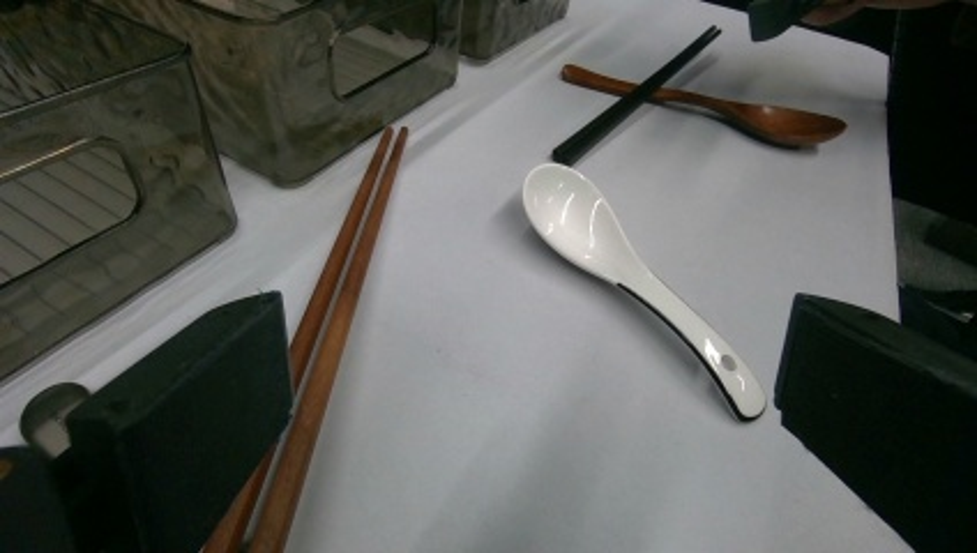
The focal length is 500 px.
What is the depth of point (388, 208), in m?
0.235
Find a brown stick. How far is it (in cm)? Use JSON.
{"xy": [275, 517], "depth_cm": 12.7}
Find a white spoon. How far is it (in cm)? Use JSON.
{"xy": [567, 208], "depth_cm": 22.5}
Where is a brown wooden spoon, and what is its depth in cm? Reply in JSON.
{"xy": [789, 127], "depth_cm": 31.3}
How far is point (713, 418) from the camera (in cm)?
17.9
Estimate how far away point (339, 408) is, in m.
0.165
